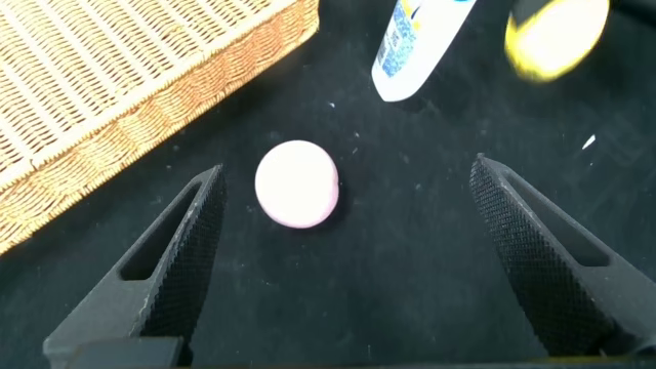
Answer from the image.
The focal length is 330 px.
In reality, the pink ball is 6.4 centimeters wide.
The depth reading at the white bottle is 24.6 centimeters.
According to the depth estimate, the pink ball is 25.2 centimeters from the camera.
